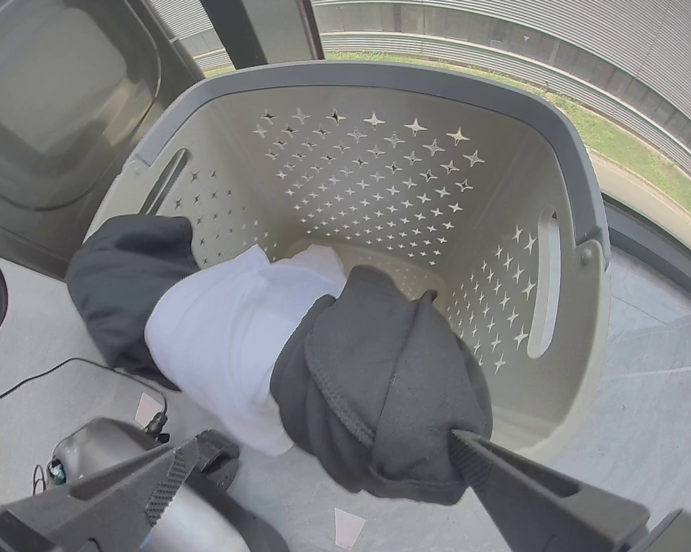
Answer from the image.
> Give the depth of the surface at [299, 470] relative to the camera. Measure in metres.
0.361 metres
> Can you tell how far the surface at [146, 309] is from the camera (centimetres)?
16.5 centimetres
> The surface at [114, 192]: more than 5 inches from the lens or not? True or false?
true
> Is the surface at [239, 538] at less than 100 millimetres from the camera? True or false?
false
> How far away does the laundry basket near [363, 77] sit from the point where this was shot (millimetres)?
208 millimetres
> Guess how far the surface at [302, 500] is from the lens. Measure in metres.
0.337 metres
